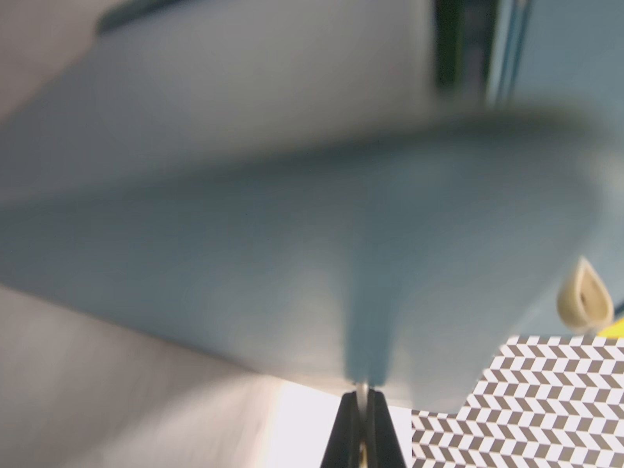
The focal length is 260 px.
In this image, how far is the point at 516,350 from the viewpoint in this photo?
0.57 m

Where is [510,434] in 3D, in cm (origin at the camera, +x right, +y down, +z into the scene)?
(43.2, 40.7, 51.7)

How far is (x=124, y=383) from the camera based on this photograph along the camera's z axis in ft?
0.21

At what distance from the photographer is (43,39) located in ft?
0.17

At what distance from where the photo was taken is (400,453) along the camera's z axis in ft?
0.19

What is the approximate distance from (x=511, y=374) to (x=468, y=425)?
0.482ft

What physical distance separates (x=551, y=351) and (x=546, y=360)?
0.02 m

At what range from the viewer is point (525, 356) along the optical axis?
0.55m

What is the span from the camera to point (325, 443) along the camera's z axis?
162mm

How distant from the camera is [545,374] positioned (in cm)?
52.4

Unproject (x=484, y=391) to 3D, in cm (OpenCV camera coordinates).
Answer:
(40.4, 34.5, 56.7)

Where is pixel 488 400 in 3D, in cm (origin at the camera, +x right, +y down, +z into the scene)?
(40.9, 36.0, 55.7)

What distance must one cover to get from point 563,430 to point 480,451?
0.17 m

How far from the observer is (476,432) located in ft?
1.79

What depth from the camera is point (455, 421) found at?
572 millimetres

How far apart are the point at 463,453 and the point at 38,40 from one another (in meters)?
0.80

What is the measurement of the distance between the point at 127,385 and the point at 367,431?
0.06 m
